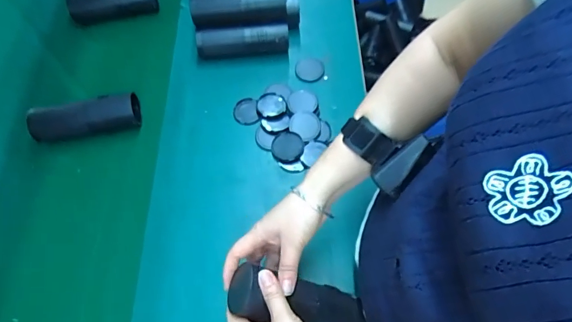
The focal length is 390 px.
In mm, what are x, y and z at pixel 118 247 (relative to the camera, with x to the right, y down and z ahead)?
(-274, 139, 638)

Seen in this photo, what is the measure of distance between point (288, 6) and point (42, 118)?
0.453 meters

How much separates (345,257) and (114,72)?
101.3cm

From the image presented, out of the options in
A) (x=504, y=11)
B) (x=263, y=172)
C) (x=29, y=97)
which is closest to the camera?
(x=504, y=11)

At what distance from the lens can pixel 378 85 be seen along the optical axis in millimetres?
406

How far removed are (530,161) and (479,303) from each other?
73 millimetres

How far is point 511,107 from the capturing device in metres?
0.199

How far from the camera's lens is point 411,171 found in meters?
0.388

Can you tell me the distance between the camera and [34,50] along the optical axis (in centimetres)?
110.9

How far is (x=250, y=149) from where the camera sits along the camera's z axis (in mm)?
622

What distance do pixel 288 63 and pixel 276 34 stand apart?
54mm

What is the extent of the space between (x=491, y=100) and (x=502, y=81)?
0.011 meters

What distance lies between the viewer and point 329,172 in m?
0.420

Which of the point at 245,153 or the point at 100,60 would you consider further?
the point at 100,60

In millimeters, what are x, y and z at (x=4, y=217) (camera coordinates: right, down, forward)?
(-426, 85, 590)

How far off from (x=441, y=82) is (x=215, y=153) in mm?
370

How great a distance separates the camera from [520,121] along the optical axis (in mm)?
195

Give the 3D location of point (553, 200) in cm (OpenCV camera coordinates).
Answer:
(11.9, 1.7, 17.4)

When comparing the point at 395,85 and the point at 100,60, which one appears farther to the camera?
the point at 100,60

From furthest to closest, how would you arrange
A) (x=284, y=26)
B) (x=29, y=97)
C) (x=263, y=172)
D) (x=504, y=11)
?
1. (x=29, y=97)
2. (x=284, y=26)
3. (x=263, y=172)
4. (x=504, y=11)

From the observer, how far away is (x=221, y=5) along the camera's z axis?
0.658 metres

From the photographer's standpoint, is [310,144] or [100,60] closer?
[310,144]

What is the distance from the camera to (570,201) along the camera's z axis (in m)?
0.168
